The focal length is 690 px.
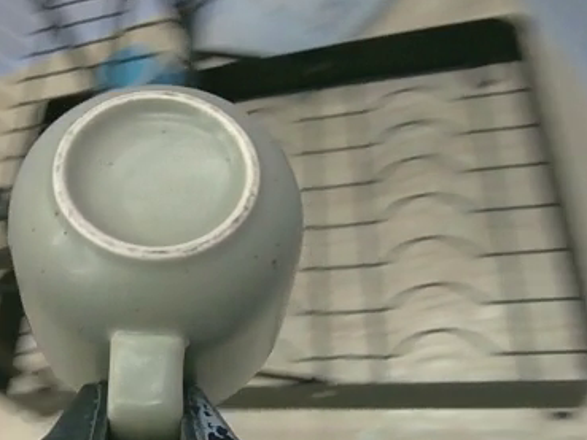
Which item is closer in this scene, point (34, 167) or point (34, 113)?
point (34, 167)

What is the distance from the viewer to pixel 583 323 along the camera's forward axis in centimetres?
47.1

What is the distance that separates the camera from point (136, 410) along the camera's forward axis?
0.381ft

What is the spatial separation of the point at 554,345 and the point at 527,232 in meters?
0.08

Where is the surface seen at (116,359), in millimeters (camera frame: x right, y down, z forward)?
(-32, 25, 120)

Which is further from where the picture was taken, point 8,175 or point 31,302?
point 8,175

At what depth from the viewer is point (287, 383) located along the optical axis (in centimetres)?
44.4

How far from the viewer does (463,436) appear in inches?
18.40

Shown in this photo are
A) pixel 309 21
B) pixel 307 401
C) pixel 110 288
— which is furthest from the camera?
pixel 309 21

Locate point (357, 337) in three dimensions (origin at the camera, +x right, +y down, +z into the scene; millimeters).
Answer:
(41, 81, 492)

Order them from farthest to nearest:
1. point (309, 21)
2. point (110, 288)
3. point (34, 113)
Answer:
1. point (34, 113)
2. point (309, 21)
3. point (110, 288)

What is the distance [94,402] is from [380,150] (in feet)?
1.53

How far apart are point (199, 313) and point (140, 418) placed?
0.02 meters

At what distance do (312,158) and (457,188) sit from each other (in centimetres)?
11.3

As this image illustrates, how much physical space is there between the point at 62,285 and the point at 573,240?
0.42 meters

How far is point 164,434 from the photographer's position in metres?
0.12

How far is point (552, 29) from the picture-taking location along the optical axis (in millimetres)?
641

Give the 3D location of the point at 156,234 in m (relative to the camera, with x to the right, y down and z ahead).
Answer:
(-0.025, 0.003, 0.124)

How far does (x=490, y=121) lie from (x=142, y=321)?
0.48m

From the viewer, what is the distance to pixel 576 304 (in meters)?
0.48

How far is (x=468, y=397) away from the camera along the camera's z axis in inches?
17.05

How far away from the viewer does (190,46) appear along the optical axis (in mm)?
541

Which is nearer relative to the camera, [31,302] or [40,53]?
[31,302]
